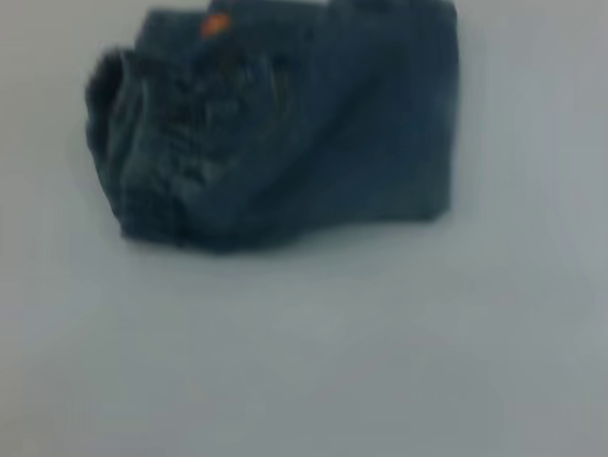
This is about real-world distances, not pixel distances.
Euclidean the spot at (80, 99)–the spot at (416, 380) = 38.4cm.
farther of the spot at (147, 105) and the spot at (80, 99) = The spot at (80, 99).
range to the spot at (357, 309) = 60.5cm.
3D distance between the spot at (463, 247) and the spot at (147, 105) = 24.0cm.
the spot at (427, 456) depth from viewpoint = 53.8cm.
the spot at (215, 332) depth estimate = 61.3cm.
